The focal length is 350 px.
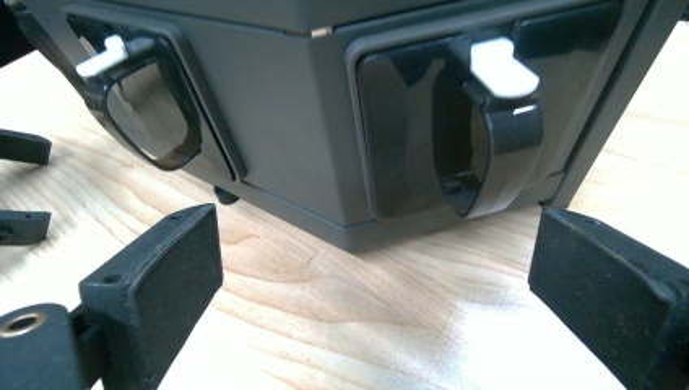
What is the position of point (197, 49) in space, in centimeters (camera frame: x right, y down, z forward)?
(-4.8, -4.8, 11.5)

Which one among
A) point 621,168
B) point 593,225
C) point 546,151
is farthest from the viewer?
point 621,168

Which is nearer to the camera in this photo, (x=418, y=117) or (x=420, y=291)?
(x=418, y=117)

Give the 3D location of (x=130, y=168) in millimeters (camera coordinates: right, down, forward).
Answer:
(-156, -19, 257)

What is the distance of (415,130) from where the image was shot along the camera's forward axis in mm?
107

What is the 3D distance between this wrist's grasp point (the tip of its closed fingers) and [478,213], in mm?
35

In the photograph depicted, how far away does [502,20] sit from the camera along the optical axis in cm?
8.6

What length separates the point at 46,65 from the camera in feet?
1.320

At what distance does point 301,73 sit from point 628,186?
0.576ft

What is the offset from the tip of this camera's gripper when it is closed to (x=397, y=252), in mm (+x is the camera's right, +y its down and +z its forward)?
(18, 22, 64)

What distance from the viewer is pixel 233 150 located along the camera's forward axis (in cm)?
15.1

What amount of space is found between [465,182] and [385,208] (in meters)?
0.030

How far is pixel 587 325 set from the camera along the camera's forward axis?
0.074 metres

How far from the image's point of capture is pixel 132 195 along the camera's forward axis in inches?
9.39

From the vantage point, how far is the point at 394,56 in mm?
86

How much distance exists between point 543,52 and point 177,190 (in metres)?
0.217

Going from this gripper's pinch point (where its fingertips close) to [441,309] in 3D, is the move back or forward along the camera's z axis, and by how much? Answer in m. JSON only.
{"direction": "forward", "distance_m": 0.045}

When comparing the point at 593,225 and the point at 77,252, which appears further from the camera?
the point at 77,252

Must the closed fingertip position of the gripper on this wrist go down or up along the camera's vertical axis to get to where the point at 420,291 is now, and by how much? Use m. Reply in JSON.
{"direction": "down", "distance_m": 0.038}

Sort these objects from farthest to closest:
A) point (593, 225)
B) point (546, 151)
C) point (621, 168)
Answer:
1. point (621, 168)
2. point (546, 151)
3. point (593, 225)

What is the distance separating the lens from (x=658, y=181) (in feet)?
0.572

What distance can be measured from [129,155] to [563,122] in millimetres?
280

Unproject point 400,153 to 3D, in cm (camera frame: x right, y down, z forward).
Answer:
(1.8, -1.3, 11.3)

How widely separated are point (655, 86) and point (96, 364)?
0.297 m

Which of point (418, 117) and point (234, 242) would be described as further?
point (234, 242)

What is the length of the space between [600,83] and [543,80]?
0.096 ft

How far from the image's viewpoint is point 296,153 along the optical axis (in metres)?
0.125
